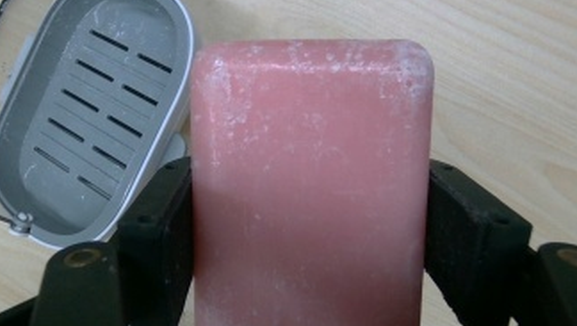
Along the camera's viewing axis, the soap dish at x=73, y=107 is 7.4 inches out.
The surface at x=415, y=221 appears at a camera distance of 3.3 inches.
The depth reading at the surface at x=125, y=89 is 7.2 inches.
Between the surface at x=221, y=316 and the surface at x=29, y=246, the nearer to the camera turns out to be the surface at x=221, y=316.
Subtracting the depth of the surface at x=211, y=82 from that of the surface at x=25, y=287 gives 5.6 inches.
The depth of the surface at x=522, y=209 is 8.8 inches.
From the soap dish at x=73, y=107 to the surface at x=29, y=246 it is 3.7 inches.
